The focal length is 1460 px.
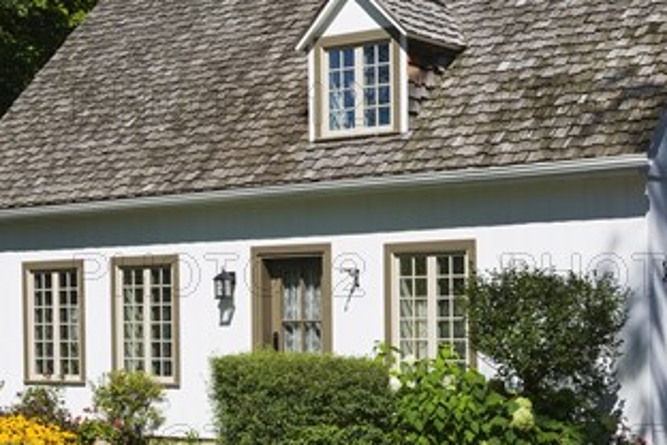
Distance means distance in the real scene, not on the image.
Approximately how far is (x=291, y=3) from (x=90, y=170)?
12.2ft

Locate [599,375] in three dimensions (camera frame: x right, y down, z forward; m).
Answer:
(2.65, 1.52, 14.68)

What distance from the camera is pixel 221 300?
18080mm

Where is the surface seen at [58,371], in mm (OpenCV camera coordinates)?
(-3748, 2027, 19871)

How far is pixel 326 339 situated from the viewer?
678 inches

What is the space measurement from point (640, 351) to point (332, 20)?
5458 mm

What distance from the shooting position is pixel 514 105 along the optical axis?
15915 millimetres

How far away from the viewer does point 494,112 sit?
16013 millimetres

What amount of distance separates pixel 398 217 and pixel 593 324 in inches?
131

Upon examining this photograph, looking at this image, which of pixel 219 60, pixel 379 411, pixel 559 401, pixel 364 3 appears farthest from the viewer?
pixel 219 60

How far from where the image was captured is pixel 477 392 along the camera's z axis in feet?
46.3

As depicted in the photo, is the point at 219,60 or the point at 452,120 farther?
the point at 219,60

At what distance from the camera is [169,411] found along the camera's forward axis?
1858cm

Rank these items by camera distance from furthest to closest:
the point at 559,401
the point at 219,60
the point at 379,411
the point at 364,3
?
the point at 219,60
the point at 364,3
the point at 559,401
the point at 379,411

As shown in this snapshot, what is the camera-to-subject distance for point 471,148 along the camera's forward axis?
15.7 metres

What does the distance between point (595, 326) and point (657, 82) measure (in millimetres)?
2744

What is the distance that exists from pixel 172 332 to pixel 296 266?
6.83 ft

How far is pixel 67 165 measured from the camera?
20009 millimetres

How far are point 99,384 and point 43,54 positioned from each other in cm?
1147

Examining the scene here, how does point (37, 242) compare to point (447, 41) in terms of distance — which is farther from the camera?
point (37, 242)

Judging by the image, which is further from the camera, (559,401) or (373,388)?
(559,401)

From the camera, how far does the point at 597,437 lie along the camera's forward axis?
14.3m

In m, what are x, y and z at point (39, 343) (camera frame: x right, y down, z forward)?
(-4.09, 1.68, 20.22)
